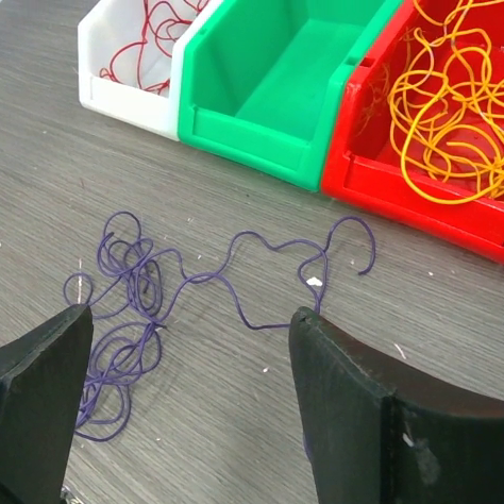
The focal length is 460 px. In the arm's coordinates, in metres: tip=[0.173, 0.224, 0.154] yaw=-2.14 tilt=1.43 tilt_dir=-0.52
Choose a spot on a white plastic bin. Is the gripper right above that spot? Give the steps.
White plastic bin: at (110, 29)
Where the gripper would land: (277, 411)
Gap right in the picture ≈ -0.099 m
Gap up in the picture ≈ 0.312 m
Picture right, in the arm's axes = (cos(yaw), sin(yaw)) = (cos(-2.14), sin(-2.14)) = (-0.539, -0.842)
Picture up, in the arm's axes = (-sin(yaw), cos(yaw)) = (0.842, -0.539)
Move = gap right × picture right + gap up × picture up = -0.099 × (-0.539, -0.842) + 0.312 × (0.842, -0.539) = (0.316, -0.085) m
New position = tip + move = (0.173, 0.224) + (0.316, -0.085) = (0.489, 0.139) m
Length of the move = √(0.316² + (-0.085)²) = 0.327 m
Lined up (within 0.02 m)? 0.327 ≥ 0.02, so no
